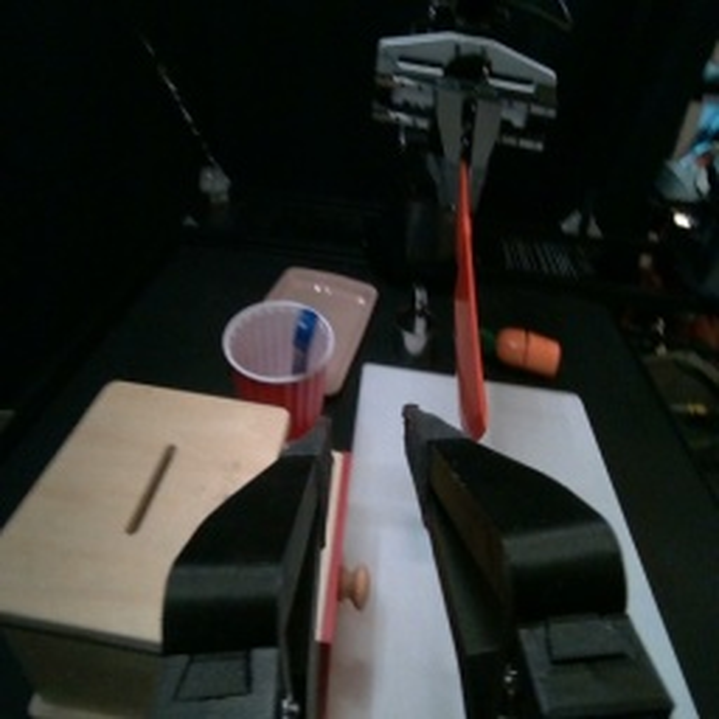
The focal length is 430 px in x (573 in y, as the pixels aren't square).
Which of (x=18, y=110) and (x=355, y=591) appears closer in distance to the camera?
(x=355, y=591)

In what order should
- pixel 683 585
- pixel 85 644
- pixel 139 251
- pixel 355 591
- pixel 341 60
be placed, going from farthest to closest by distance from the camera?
pixel 341 60 → pixel 139 251 → pixel 683 585 → pixel 355 591 → pixel 85 644

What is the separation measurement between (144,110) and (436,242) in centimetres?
54.1

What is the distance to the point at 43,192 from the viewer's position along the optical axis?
20.52 inches

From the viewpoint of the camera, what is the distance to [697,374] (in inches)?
25.93

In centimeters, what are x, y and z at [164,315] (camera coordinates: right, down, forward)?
(-30.2, -5.2, 66.0)

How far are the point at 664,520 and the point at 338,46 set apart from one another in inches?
33.54

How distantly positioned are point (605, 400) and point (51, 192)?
0.749m

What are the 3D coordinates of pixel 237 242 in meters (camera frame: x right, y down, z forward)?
(-0.237, -0.169, 0.823)

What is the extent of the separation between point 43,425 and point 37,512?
0.288m

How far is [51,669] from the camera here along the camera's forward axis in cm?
25.5

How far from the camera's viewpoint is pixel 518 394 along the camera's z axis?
581 mm

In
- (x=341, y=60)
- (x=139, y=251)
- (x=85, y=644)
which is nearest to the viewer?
(x=85, y=644)

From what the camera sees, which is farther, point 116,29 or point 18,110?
point 116,29

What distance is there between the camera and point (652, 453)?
527 millimetres

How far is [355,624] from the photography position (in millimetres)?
355

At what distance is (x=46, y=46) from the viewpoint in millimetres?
520

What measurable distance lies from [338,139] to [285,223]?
0.675 feet

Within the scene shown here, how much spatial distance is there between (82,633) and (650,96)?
3.501ft

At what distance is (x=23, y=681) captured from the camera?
31.8 cm

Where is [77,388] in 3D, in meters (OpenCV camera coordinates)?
(-0.357, 0.026, 0.538)

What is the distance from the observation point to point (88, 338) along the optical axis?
582 millimetres

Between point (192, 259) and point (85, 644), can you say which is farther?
point (192, 259)
